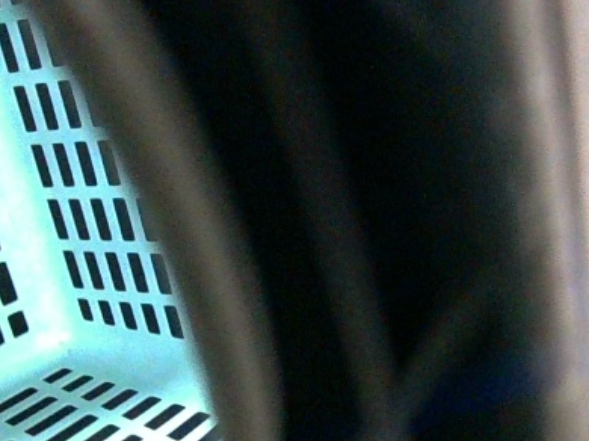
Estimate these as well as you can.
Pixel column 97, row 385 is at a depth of 32.3 centimeters.
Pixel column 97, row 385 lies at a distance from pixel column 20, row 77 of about 15.7 centimeters.
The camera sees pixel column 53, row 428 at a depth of 29.1 centimeters.
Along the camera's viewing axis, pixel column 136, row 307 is 31.0 centimeters out.
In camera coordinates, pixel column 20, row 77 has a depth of 30.8 centimeters.
